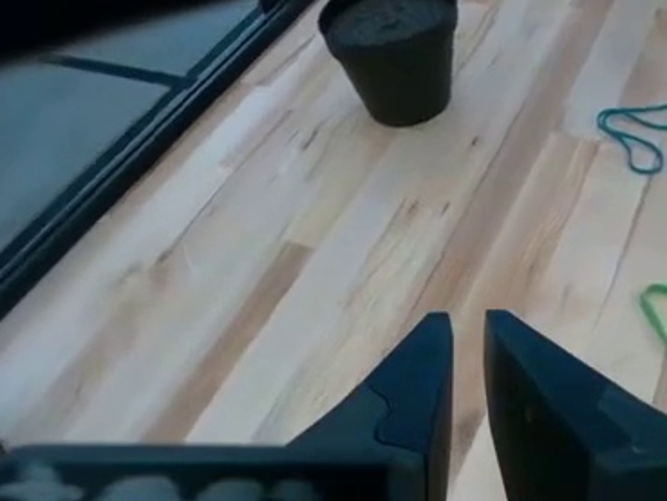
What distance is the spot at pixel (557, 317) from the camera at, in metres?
Approx. 0.372 m.
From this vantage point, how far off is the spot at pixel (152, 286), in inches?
Approx. 19.8 in.
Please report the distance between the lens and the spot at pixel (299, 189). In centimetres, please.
Approx. 52.7 cm.
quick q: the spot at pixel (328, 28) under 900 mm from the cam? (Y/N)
Y.
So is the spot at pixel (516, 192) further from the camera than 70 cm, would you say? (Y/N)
N.
